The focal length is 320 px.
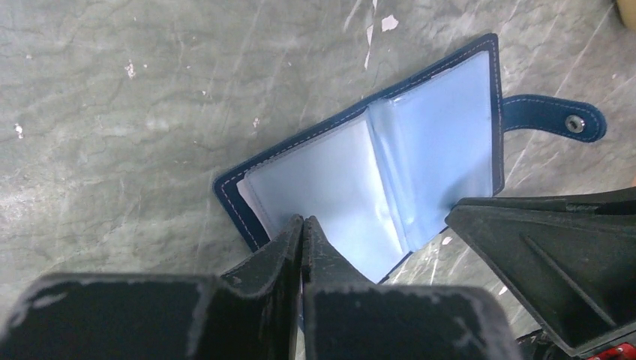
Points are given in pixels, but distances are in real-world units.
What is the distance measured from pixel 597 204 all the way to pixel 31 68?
0.23m

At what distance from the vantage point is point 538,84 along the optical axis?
199mm

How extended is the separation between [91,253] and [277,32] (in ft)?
0.37

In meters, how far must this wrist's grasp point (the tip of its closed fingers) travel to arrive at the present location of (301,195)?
0.01

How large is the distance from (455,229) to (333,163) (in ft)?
0.27

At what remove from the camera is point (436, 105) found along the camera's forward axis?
16.3 centimetres

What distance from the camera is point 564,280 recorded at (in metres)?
0.15

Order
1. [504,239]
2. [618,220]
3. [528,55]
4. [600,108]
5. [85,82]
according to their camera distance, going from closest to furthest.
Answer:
[85,82]
[618,220]
[504,239]
[528,55]
[600,108]

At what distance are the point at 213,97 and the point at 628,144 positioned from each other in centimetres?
34.3

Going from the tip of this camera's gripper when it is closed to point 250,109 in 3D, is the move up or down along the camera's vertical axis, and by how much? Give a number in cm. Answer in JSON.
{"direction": "up", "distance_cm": 4.6}

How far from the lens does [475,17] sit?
16.1 cm

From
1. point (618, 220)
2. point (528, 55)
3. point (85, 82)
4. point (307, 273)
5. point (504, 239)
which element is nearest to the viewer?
point (307, 273)

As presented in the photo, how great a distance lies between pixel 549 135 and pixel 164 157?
24.3 cm

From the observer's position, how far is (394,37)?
0.477 ft

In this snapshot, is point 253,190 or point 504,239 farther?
point 504,239

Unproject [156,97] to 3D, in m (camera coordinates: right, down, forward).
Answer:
(-0.057, -0.030, 0.114)

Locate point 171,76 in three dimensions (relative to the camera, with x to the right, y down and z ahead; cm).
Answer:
(-5.2, -3.7, 11.4)

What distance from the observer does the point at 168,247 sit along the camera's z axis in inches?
5.34

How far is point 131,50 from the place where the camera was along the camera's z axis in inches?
4.19

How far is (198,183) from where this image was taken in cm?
13.2

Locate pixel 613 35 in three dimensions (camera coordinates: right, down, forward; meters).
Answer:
(0.196, -0.097, 0.213)

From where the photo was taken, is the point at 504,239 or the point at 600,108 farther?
the point at 600,108

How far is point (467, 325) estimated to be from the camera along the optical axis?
0.03 m

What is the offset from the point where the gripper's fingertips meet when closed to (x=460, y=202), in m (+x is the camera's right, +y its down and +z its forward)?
(0.089, -0.005, 0.038)

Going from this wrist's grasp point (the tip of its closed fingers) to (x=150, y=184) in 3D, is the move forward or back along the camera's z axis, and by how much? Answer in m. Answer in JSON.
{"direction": "back", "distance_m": 0.025}

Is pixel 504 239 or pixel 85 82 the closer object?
pixel 85 82

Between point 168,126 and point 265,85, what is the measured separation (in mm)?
40
